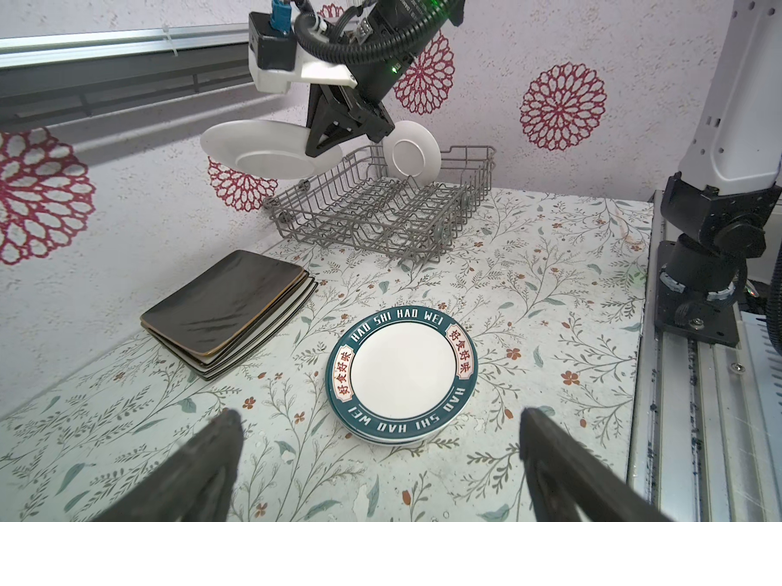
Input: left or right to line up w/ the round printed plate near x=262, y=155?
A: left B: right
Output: A
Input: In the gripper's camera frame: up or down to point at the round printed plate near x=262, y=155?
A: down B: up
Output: B
